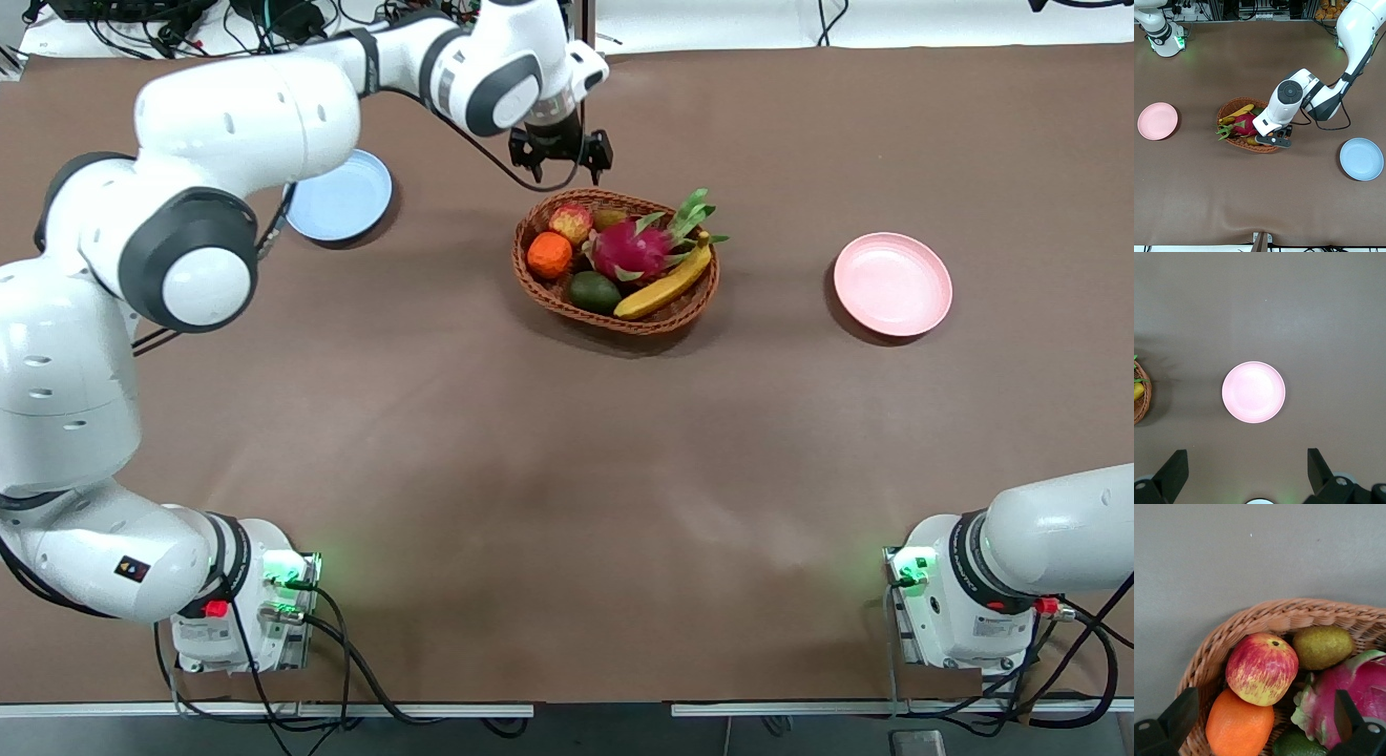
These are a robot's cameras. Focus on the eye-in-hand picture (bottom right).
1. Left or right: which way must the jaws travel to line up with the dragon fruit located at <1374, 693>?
right
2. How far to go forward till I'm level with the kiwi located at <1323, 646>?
0.077 metres
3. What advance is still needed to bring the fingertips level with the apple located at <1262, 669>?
0.048 metres
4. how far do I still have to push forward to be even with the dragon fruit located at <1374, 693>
0.045 metres
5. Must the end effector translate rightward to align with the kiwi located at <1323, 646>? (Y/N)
Y
